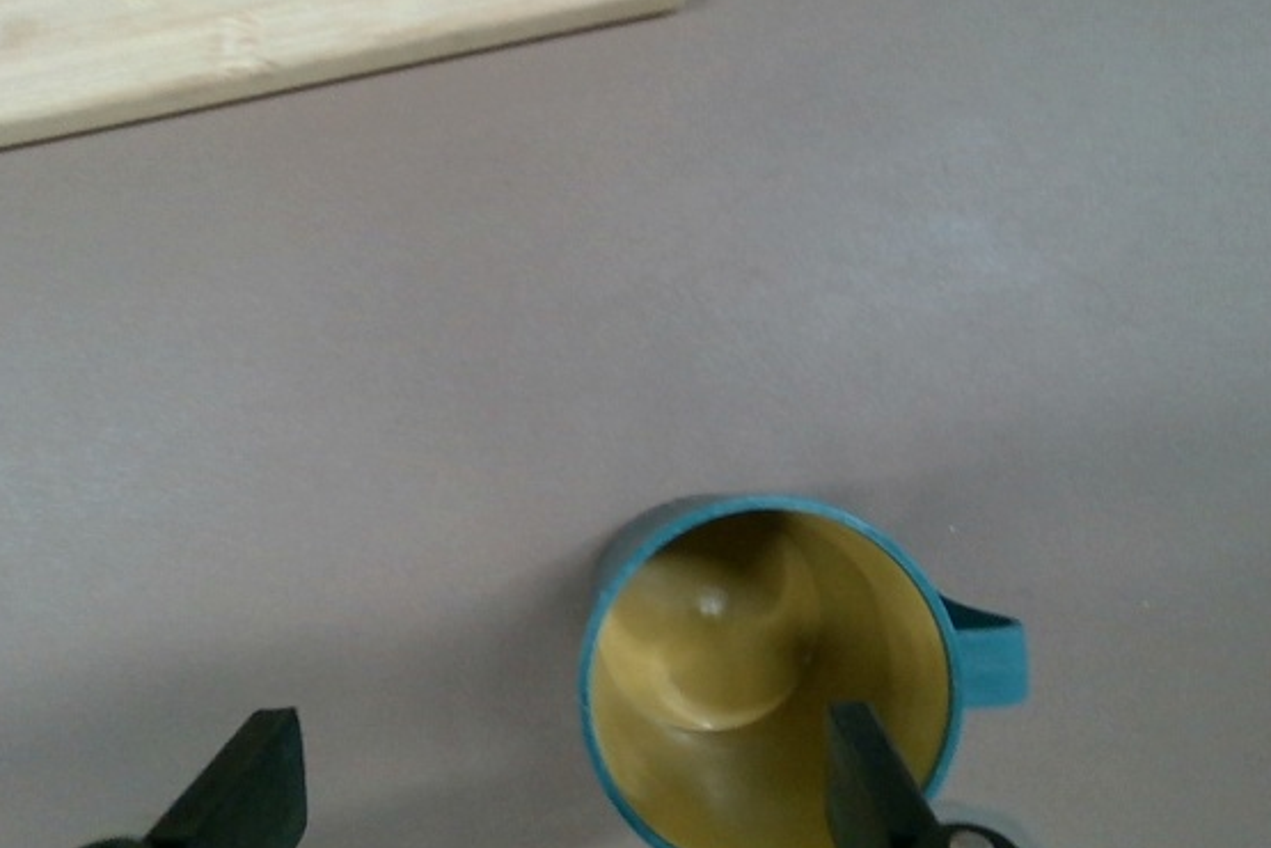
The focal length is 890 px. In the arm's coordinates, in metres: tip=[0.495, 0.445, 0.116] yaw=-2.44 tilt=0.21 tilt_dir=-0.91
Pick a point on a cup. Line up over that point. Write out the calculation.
Cup: pixel (752, 610)
Spot straight below the gripper: (570, 693)
Gap right in the image ≈ 0.053 m
Gap up in the image ≈ 0.002 m
Image right, in the arm's axes = (cos(yaw), sin(yaw)) = (cos(-2.44), sin(-2.44)) = (-0.764, -0.645)
Image up, in the arm's axes = (-sin(yaw), cos(yaw)) = (0.645, -0.764)
Move = gap right × image right + gap up × image up = 0.053 × (-0.764, -0.645) + 0.002 × (0.645, -0.764) = (-0.039, -0.036) m
Target = tip + move = (0.495, 0.445) + (-0.039, -0.036) = (0.456, 0.409) m
Distance to move = √((-0.039)² + (-0.036)²) = 0.053 m
Lined up already (within 0.02 m)? 0.053 ≥ 0.02, so no
